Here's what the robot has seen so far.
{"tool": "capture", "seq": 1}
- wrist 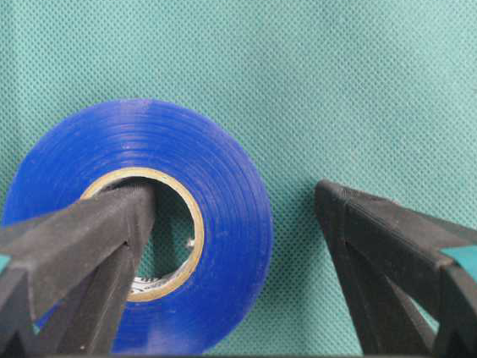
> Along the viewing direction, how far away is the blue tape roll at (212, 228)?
14.8 cm.
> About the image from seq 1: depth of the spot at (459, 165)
16.6 cm.
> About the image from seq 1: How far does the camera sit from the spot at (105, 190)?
16.1 cm.
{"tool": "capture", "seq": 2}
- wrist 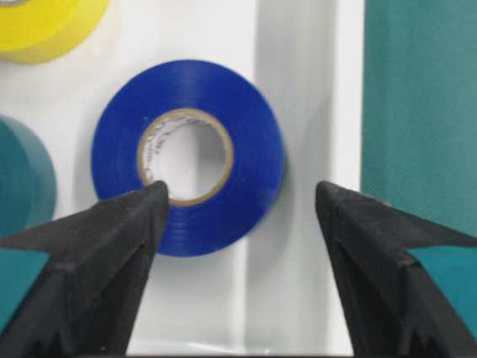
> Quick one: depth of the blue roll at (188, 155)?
22.4 cm.
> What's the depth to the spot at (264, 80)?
22.4 cm.
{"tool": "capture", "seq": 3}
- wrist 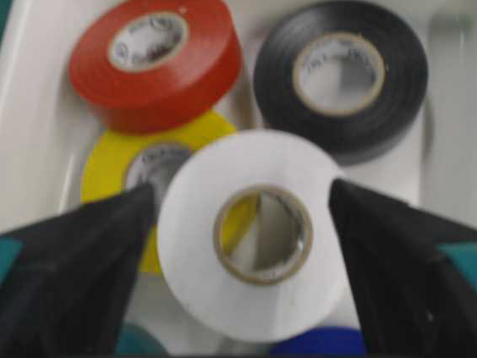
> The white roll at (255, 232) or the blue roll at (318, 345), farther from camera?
The white roll.
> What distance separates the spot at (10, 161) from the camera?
22.1 cm.
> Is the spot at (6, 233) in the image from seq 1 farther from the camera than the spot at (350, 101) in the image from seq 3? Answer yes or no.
No.
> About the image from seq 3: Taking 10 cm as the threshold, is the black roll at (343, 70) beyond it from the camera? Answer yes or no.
Yes.
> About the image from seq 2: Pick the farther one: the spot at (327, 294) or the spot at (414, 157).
The spot at (414, 157).
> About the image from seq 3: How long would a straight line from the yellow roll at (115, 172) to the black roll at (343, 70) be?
10.8 cm.
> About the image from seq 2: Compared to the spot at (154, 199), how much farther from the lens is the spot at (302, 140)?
8.0 cm.
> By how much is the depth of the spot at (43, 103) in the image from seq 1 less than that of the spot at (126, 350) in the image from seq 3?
3.9 cm.
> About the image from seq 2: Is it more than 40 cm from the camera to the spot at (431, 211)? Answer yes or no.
No.
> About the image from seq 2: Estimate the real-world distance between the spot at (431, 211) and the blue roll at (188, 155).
9.9 cm.
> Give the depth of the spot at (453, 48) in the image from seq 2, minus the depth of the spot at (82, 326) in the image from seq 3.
10.2 cm.
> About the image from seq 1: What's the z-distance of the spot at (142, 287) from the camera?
15.4 cm.
